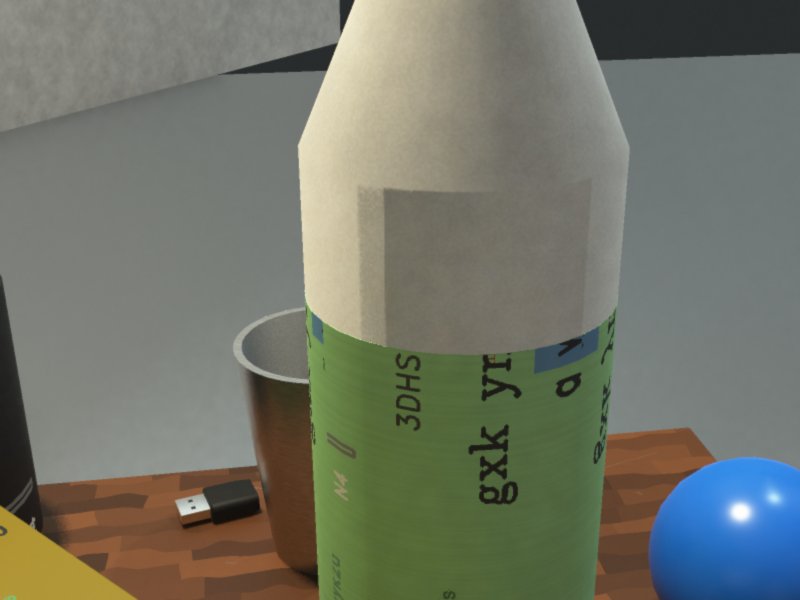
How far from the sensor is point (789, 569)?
0.31m

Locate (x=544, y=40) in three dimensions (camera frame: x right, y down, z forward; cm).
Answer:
(2.9, -5.2, 21.0)

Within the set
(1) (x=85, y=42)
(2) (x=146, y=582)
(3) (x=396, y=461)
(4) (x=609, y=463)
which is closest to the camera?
(3) (x=396, y=461)

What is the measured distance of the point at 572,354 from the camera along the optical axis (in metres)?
0.23

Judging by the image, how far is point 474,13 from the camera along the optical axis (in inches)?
8.11

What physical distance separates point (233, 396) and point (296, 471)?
4.992ft

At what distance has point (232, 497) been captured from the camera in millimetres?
422

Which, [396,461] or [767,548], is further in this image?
[767,548]

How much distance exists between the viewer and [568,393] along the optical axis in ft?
0.76

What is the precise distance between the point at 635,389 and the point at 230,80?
3.10 meters

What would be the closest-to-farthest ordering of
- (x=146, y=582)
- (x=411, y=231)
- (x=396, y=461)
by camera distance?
(x=411, y=231) → (x=396, y=461) → (x=146, y=582)

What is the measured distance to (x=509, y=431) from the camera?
228mm

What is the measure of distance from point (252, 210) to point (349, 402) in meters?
2.65

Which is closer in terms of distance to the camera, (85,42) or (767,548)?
(767,548)

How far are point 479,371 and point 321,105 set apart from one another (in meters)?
0.07

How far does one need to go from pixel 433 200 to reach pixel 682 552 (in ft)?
0.57

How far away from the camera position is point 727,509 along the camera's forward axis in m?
0.32

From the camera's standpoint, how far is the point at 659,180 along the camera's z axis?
10.090 ft

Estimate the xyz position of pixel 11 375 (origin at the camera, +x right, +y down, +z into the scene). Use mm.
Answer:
(-140, 27, 374)

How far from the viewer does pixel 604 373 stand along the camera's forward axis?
0.24m

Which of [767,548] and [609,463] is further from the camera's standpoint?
[609,463]

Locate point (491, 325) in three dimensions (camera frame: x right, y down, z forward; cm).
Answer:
(1.9, 0.5, 21.8)

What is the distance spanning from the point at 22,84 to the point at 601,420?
12.615ft
